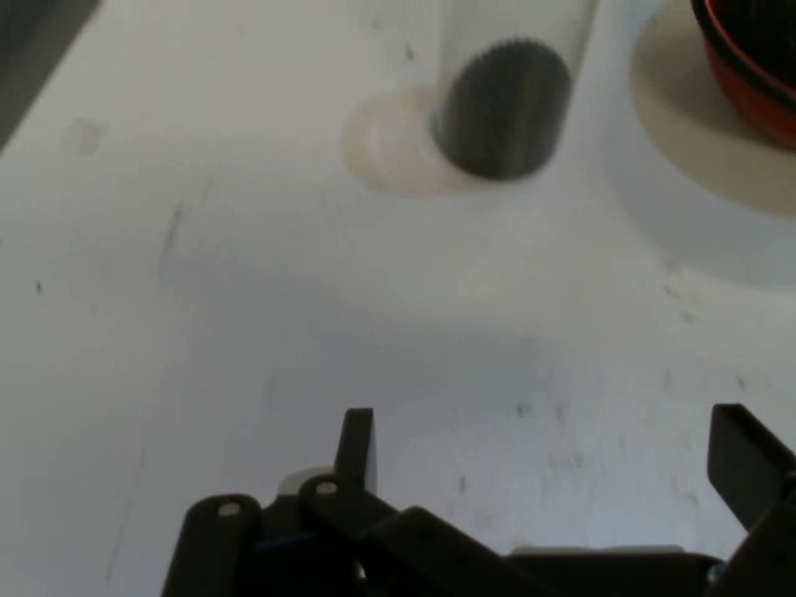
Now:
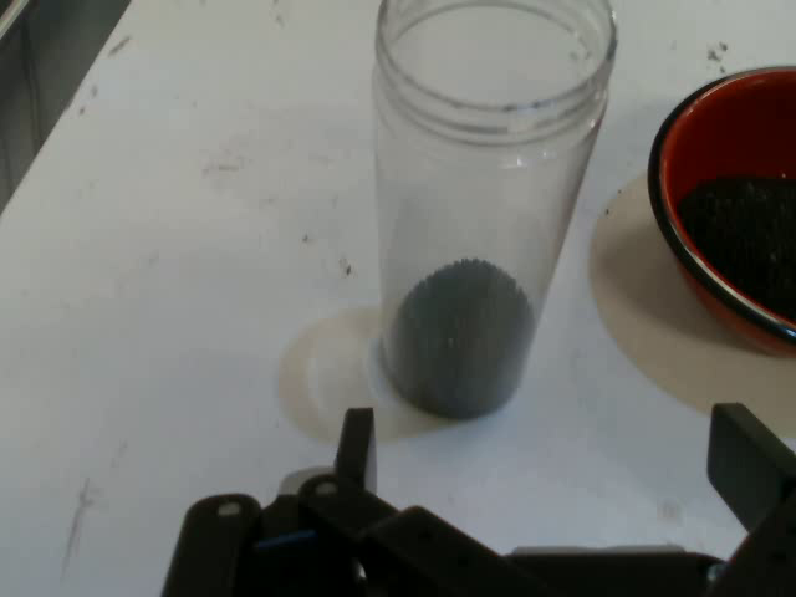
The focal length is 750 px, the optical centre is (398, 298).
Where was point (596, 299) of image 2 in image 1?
[633, 94]
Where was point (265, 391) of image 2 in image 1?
[332, 148]
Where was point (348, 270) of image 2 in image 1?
[411, 55]
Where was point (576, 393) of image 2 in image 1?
[604, 170]
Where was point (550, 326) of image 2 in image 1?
[588, 114]
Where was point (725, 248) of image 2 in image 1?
[757, 52]
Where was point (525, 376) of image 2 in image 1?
[560, 153]
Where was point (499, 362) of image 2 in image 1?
[539, 117]
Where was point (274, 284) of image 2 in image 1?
[344, 62]
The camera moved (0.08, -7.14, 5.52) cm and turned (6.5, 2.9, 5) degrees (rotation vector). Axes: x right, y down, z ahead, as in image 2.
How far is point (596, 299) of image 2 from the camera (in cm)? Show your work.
Same point in image 1: (633, 94)
Lens distortion: small
With the camera's turn undone = (633, 94) rotated by (-6.5, -2.9, -5) degrees = (572, 168)
Disparity in y = 168 − 299 = -131 px
Pixels from centre = 168 − 298 = -130 px
Depth = (focal length × move down − pixels from centre × move ahead) ÷ disparity = (750 × (-7.14) − (-130) × 5.52) ÷ (-131) = (-5355 − (-717.6)) ÷ (-131) = -4637.4 ÷ (-131) = 35.4 cm
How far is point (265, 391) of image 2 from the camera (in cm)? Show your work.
Same point in image 1: (332, 148)
Lens distortion: small
With the camera's turn undone = (332, 148) rotated by (-6.5, -2.9, -5) degrees = (286, 242)
Disparity in y = 242 − 391 = -149 px
Pixels from centre = 242 − 298 = -56 px
Depth = (focal length × move down − pixels from centre × move ahead) ÷ disparity = (750 × (-7.14) − (-56) × 5.52) ÷ (-149) = (-5355 − (-309.12)) ÷ (-149) = -5045.88 ÷ (-149) = 33.9 cm
